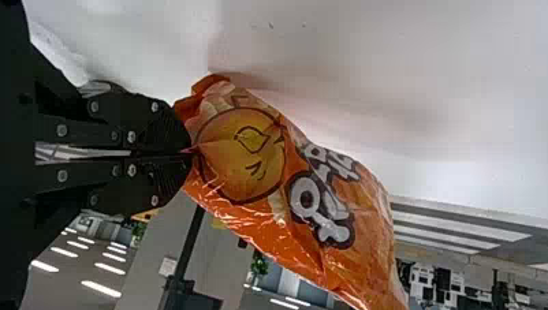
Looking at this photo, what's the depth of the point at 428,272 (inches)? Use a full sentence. The range from the camera to the point at 428,272 is 306.9 inches.
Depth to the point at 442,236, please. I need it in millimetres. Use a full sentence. The camera is separated from the point at 442,236 by 4462 millimetres.
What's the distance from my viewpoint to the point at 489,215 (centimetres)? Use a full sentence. Along the camera's viewing axis, the point at 489,215 is 288.7 centimetres out.
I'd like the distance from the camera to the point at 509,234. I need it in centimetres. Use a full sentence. From the lens, the point at 509,234 is about 338.7 centimetres away.
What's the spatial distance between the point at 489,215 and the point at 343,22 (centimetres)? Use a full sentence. As the crow flies, the point at 489,215 to the point at 343,22 is 349.6 centimetres.
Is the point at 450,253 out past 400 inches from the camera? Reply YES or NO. NO
